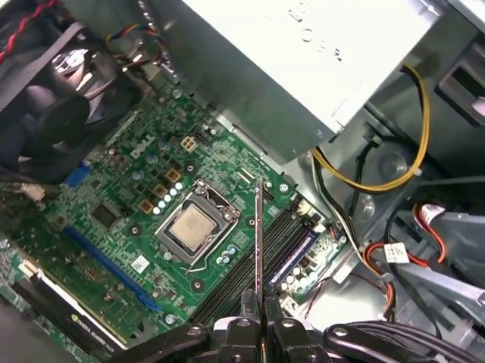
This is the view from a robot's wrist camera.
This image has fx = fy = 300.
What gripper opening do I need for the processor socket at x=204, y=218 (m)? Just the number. 0.067
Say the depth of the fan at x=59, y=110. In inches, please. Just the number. 6.5
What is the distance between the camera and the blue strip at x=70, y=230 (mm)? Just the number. 260
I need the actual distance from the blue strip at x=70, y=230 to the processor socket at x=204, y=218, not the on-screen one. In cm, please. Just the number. 11.8
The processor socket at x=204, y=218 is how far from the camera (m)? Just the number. 0.269
